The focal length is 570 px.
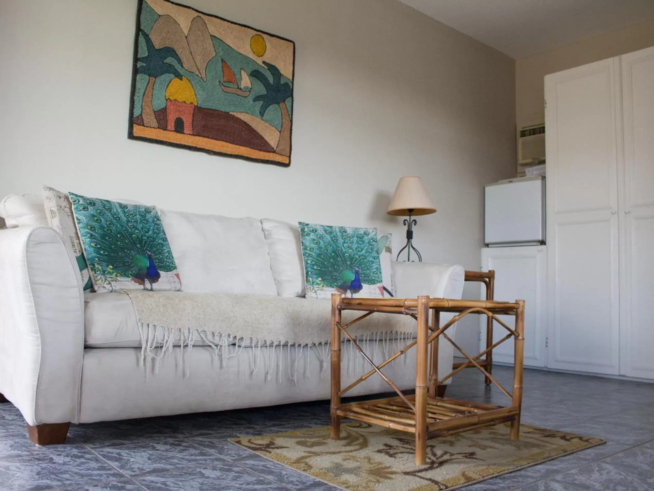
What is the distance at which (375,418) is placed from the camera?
166 cm

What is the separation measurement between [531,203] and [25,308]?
352 cm

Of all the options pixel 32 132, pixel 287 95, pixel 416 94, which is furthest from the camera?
pixel 416 94

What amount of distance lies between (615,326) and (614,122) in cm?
132

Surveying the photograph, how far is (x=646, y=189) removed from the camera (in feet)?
11.8

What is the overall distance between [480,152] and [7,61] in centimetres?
342

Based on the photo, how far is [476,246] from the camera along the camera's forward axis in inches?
178

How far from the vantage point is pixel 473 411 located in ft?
5.77

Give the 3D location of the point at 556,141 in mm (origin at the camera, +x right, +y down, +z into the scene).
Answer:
(1606, -726, 4048)

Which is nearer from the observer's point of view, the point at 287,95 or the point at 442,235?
the point at 287,95

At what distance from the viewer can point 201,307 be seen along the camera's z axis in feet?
6.11

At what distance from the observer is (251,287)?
8.33 ft

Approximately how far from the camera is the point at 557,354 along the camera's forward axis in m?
3.92

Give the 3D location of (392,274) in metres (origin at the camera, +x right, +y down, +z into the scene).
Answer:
(0.34, 0.15, 3.03)

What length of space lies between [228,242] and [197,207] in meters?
0.45

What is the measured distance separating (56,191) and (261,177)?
1281mm

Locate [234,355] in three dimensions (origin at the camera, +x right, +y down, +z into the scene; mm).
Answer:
(-315, 374, 1940)

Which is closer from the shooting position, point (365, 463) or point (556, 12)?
point (365, 463)

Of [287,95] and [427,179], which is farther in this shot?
[427,179]

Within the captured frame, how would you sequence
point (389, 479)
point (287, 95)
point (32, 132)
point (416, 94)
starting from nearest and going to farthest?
point (389, 479)
point (32, 132)
point (287, 95)
point (416, 94)

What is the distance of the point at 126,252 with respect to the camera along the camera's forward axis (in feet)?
6.78

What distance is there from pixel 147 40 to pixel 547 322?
309cm

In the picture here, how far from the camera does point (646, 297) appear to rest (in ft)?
11.7
